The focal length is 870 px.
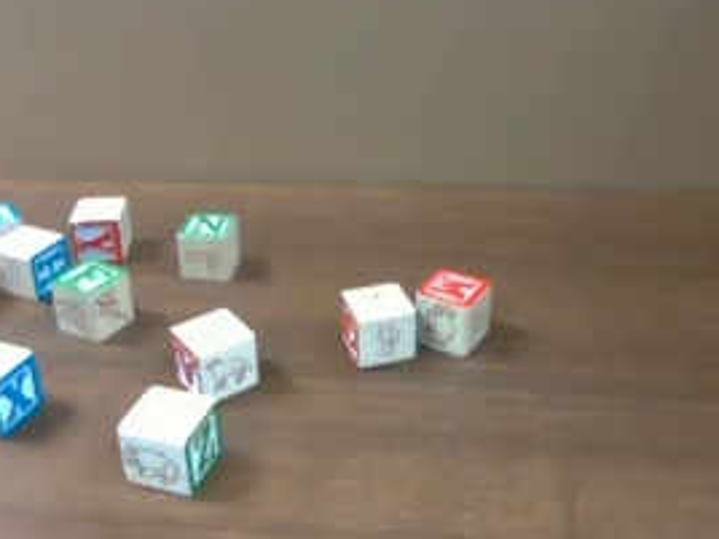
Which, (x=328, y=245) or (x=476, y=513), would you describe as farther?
(x=328, y=245)

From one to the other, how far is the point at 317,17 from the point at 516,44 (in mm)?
135

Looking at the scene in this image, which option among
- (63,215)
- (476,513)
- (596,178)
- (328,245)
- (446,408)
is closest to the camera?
(476,513)

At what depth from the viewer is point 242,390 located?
1.379 feet

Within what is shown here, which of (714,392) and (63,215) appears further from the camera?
(63,215)

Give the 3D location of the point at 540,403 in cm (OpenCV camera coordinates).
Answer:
(8.5, 6.2, 41.1)

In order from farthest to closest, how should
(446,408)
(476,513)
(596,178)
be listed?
(596,178)
(446,408)
(476,513)

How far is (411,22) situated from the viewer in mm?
575

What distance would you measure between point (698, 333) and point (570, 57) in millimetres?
218

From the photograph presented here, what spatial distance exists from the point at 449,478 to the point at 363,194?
11.24 inches

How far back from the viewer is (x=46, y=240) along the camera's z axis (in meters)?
0.492

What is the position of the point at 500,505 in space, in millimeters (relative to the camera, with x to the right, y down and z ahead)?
(57, 94, 355)

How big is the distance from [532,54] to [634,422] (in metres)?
0.282

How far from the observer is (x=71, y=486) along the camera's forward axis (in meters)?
0.366

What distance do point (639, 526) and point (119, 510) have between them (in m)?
0.205

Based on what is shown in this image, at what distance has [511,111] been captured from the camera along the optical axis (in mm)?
602

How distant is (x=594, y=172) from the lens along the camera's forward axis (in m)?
0.623

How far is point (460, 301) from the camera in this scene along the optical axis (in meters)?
0.435

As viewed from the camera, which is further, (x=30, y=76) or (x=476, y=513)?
(x=30, y=76)

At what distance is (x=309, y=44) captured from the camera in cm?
58.6

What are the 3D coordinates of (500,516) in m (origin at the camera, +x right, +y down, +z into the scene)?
(0.056, 0.097, 0.350)

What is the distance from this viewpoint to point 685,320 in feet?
1.550
